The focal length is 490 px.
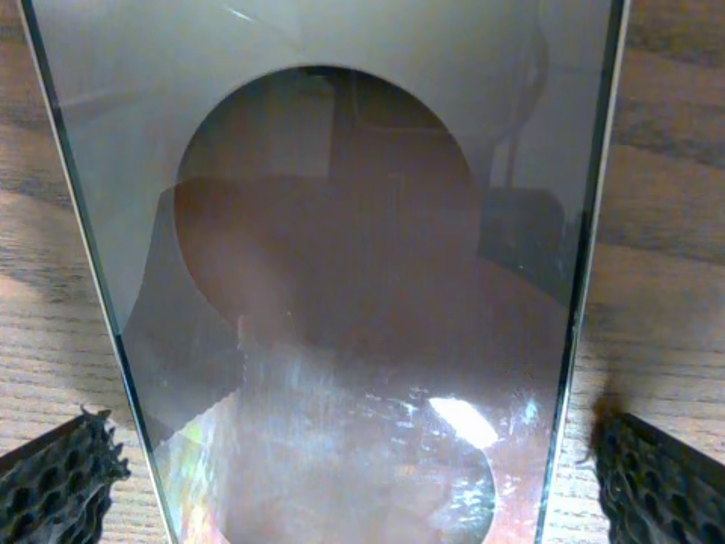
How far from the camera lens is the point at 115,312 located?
0.269 ft

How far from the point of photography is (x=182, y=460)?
9.3cm

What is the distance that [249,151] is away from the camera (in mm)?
70

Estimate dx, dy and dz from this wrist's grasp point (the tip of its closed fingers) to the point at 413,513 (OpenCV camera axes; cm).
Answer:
(1.5, 1.3, 0.1)

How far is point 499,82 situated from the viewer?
0.066 meters

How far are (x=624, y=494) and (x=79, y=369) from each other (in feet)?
0.339

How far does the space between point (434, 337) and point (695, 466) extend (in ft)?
0.140

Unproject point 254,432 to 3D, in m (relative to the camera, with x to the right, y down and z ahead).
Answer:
(-0.020, 0.030, 0.090)

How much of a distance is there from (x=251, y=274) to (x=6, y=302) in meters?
0.052

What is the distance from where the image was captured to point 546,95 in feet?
0.222

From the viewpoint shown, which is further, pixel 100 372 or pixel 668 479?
pixel 100 372

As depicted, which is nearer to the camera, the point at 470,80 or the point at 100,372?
the point at 470,80

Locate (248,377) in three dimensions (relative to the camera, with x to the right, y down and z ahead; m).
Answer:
(-0.020, 0.018, 0.085)

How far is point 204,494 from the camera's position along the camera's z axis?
0.097 metres

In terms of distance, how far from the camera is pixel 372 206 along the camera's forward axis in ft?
0.240

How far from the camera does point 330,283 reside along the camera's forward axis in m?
0.078

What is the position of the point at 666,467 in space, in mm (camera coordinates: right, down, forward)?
(46, 29, 75)

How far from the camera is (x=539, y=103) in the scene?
2.68 inches

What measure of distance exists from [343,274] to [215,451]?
0.044 metres

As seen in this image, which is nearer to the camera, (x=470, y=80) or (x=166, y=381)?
(x=470, y=80)

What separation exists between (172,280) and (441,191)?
0.147ft

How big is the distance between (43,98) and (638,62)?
0.296ft

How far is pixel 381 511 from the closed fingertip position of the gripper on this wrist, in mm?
16

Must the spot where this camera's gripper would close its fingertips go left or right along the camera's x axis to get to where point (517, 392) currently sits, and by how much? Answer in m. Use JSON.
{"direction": "right", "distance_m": 0.032}
